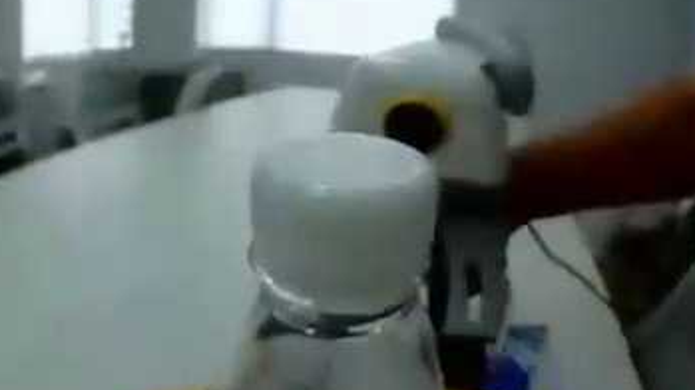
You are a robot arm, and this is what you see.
### Quick check: the white cap at pixel <341, 199> wider than 0.02 m?
Yes

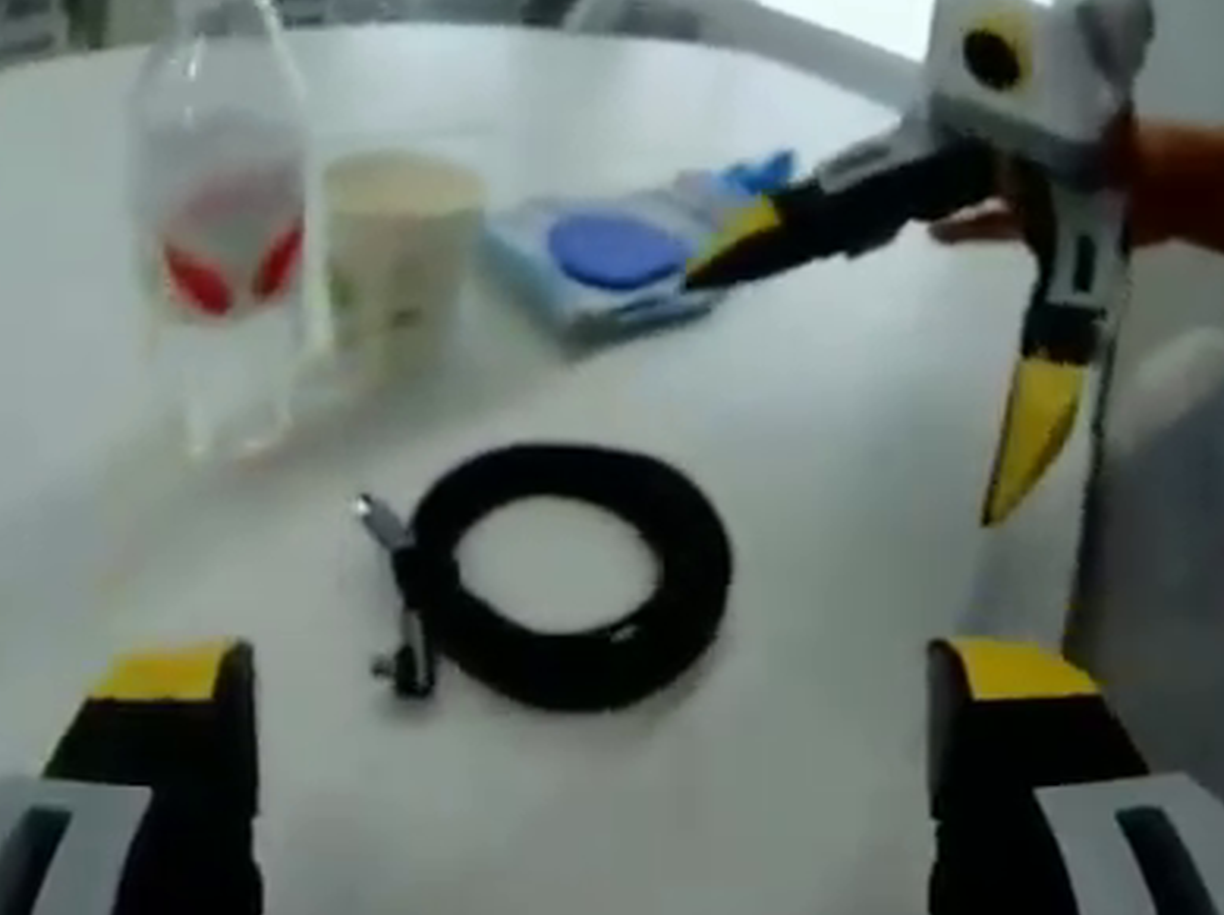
### Quick check: the white paper cup at pixel <404, 212> wider than 0.022 m?
Yes

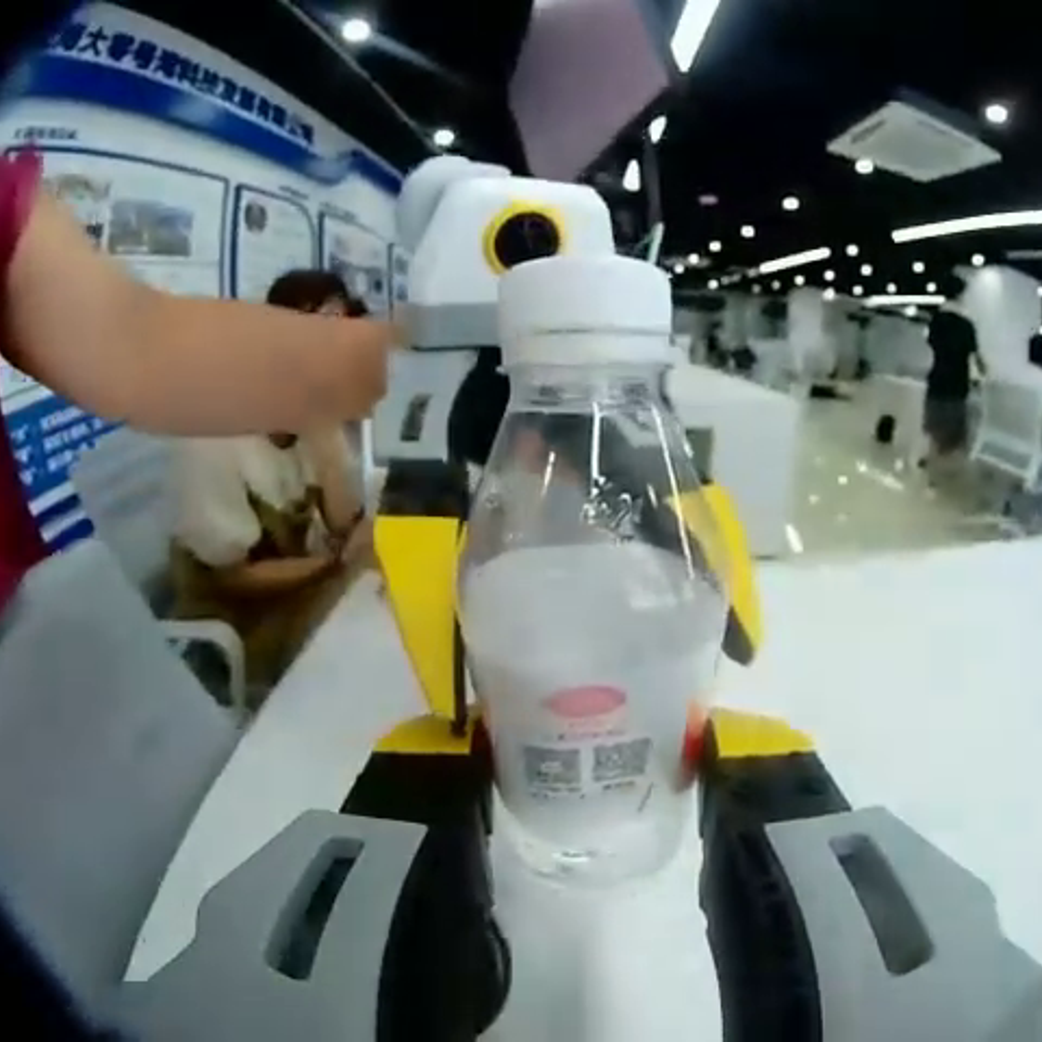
### Quick check: the bottle at pixel <593, 558> wider than 0.03 m?
Yes

